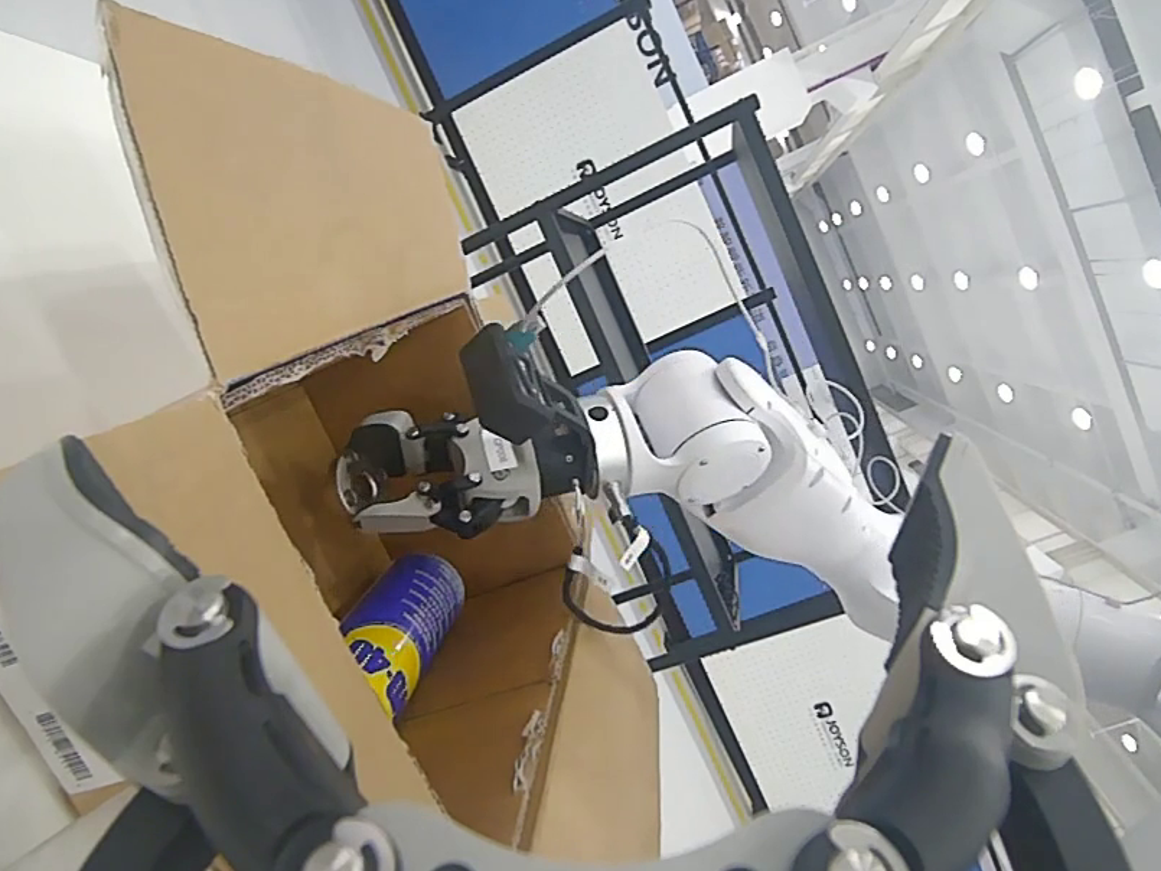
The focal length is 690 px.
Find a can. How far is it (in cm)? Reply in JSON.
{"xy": [405, 615], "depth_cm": 44.4}
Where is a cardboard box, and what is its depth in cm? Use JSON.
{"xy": [290, 196], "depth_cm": 27.3}
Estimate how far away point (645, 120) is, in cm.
308.5
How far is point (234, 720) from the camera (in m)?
0.07
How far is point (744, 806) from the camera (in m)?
3.37
